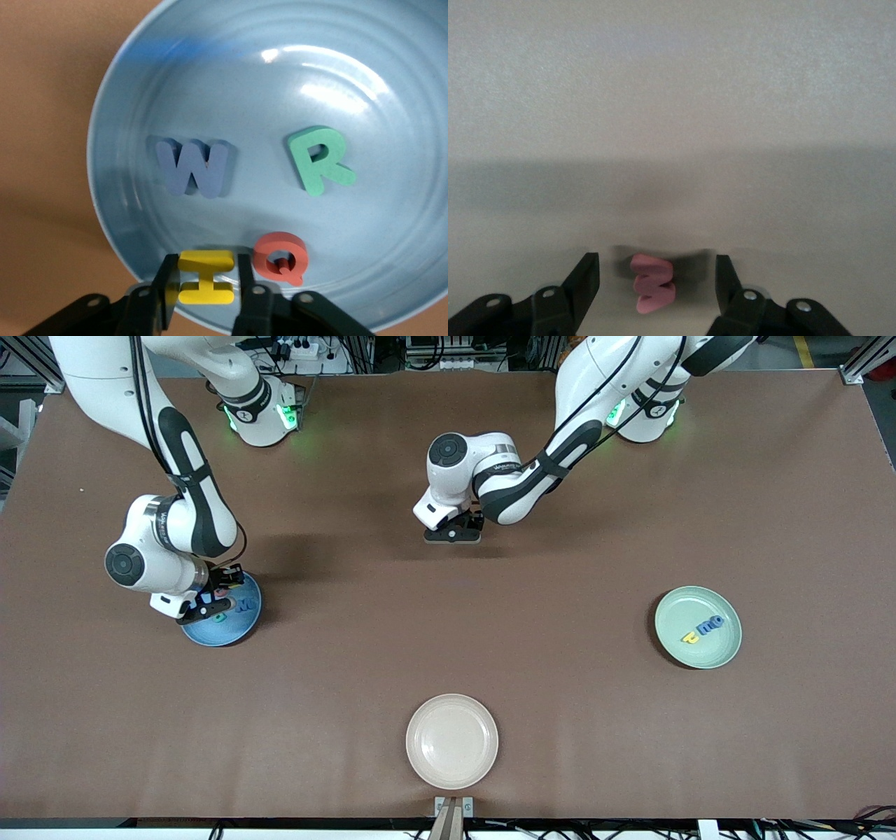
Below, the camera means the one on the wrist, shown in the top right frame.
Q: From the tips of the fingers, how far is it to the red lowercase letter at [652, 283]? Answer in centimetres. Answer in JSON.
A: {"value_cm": 0.7}
